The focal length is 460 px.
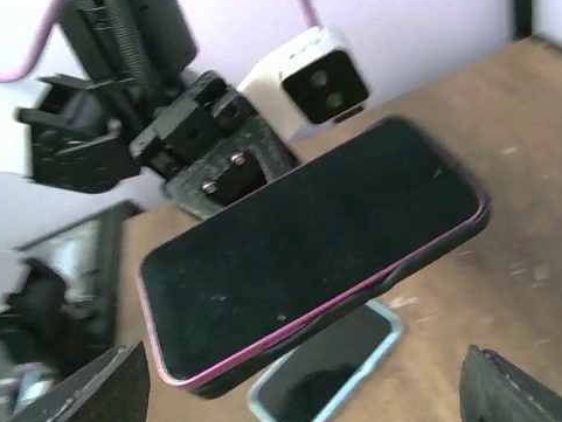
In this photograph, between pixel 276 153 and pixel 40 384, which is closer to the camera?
pixel 276 153

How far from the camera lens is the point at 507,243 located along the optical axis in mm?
459

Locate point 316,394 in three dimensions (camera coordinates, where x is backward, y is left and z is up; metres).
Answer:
(-0.414, -0.032, -0.168)

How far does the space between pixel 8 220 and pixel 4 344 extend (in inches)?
14.87

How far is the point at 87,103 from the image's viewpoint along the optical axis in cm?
33.1

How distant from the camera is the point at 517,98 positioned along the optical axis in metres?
0.60

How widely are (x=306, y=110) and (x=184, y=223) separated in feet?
1.51

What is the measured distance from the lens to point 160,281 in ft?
0.67

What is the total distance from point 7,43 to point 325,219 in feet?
2.01

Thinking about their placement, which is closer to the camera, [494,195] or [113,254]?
[494,195]

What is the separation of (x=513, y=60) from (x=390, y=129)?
578mm

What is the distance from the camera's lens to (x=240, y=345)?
0.574ft

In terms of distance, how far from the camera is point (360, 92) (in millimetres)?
260

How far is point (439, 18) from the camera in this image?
28.34 inches

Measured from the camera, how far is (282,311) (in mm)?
177

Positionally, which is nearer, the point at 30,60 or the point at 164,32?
the point at 164,32

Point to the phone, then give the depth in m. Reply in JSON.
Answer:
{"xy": [307, 254], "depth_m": 0.188}

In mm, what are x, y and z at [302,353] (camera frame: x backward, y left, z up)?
(-448, -21, -141)
